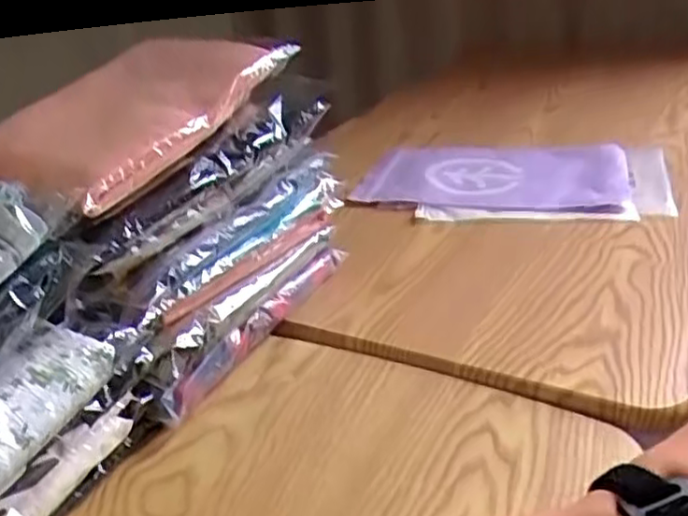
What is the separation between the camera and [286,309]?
0.630 metres

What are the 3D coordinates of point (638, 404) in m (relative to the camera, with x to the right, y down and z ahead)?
(0.205, 0.102, 0.499)

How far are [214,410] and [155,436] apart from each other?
1.92 inches

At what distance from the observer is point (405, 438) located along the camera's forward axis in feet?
1.627

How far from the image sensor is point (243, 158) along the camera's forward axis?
554 mm

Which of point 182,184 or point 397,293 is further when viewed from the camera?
point 397,293

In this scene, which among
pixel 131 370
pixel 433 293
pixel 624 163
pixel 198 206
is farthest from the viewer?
pixel 624 163

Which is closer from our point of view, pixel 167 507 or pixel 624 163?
pixel 167 507

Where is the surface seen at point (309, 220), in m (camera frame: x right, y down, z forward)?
(-0.032, -0.036, 0.656)

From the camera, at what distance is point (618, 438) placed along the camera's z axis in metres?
0.488

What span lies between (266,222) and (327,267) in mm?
127

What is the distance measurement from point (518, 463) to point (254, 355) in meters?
0.239

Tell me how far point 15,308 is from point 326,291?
336 millimetres

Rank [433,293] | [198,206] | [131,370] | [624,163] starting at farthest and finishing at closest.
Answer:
[624,163], [433,293], [198,206], [131,370]

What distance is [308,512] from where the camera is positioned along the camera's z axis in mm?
447

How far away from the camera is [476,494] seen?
44.8 cm

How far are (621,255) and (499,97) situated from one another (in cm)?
66.1

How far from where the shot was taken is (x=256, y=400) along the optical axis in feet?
1.786

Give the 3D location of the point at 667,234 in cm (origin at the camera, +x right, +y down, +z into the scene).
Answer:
(33.2, -2.5, 73.6)

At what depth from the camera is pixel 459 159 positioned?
987 mm

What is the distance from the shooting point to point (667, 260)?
685mm

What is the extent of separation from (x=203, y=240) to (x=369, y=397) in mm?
175

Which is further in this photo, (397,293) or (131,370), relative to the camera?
(397,293)
